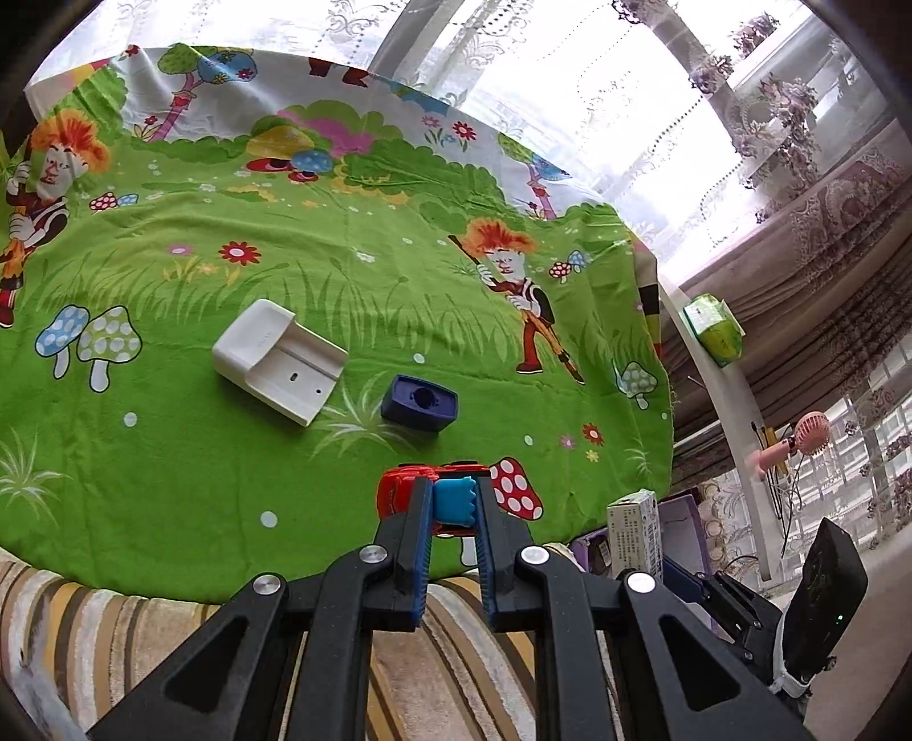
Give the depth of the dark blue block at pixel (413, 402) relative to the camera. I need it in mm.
242mm
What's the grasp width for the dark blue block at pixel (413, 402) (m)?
0.035m
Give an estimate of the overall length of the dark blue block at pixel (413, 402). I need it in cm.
5.3cm
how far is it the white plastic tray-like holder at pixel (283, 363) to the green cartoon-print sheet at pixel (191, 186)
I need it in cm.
26.0cm
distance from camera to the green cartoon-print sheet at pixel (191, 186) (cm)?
25.2cm
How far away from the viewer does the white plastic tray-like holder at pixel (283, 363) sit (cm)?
22.7cm
